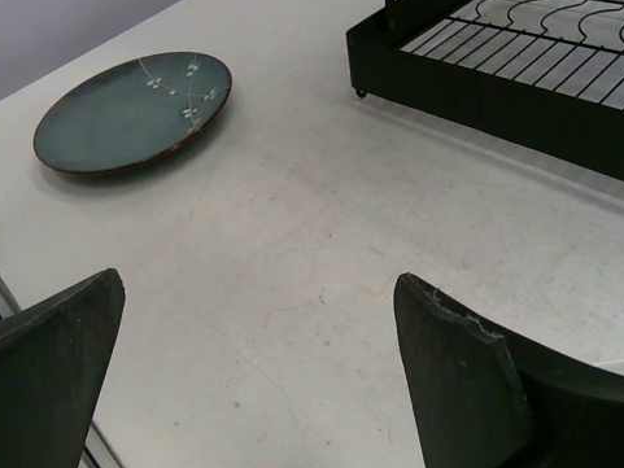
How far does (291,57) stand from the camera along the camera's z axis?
0.57m

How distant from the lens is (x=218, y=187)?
0.44 m

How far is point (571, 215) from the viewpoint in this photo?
35.6cm

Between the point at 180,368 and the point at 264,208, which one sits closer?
the point at 180,368

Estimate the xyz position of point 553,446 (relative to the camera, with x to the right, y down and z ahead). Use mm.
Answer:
(31, 28, 68)

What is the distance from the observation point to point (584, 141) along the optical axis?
343 millimetres

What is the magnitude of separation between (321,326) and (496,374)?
0.25 m

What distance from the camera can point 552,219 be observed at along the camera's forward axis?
0.36 m

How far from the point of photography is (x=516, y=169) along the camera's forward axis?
39.4 cm

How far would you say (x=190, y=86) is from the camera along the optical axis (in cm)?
54.3

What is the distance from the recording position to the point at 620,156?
0.33 meters

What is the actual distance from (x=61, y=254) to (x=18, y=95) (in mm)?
348

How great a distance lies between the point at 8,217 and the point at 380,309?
36.7 cm

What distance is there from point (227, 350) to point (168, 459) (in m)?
0.07

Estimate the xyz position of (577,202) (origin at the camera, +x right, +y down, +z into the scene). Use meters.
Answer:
(0.184, -0.022, 0.362)

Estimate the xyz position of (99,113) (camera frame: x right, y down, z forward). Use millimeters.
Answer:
(-234, -133, 542)

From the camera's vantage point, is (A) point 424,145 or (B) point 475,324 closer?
(B) point 475,324

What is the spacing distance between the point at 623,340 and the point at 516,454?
25.8cm

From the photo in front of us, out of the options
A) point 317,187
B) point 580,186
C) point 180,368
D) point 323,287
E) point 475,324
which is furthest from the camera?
point 317,187

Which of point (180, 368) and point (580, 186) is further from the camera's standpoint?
point (580, 186)

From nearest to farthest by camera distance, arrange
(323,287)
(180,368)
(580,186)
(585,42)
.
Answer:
(180,368)
(323,287)
(580,186)
(585,42)

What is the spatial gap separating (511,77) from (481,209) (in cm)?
16.1

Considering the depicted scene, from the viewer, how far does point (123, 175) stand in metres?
0.48
